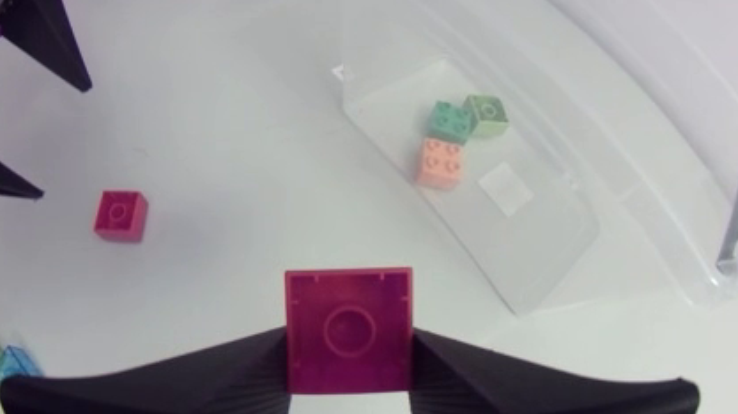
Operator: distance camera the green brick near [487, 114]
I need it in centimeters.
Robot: roughly 32.1 centimeters
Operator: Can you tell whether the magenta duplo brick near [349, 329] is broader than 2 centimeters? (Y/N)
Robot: Y
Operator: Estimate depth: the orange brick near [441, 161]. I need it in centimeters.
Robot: roughly 29.4 centimeters
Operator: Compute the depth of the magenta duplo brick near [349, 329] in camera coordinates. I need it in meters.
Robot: roughly 0.099 meters
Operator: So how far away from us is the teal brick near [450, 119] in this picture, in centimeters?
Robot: roughly 31.3 centimeters
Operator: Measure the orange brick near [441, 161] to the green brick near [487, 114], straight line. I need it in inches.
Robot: roughly 2.9 inches
